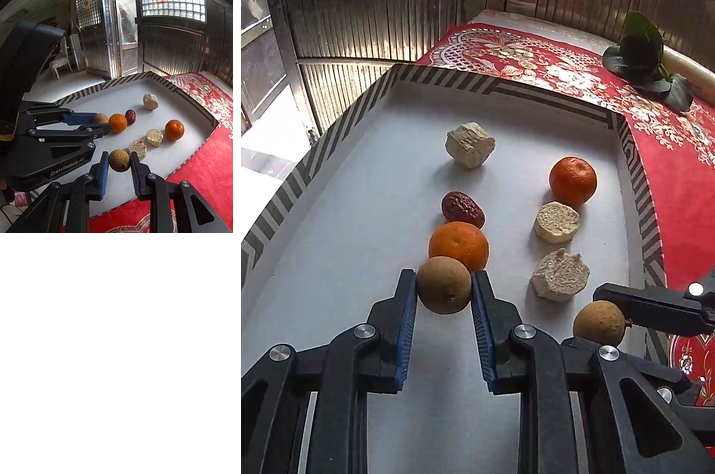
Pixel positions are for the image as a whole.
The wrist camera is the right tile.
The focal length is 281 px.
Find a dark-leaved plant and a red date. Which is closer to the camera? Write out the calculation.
Dark-leaved plant: at (644, 52), depth ≈ 29.6 cm
Red date: at (462, 208), depth ≈ 16.1 cm
Depths: 16.1 < 29.6
Closer to the camera: red date
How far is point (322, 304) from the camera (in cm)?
14.0
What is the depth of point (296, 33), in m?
0.752
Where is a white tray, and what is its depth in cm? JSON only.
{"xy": [364, 171], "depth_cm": 19.9}
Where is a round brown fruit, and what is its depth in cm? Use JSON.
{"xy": [444, 285], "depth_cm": 10.8}
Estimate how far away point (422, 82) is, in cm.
24.7
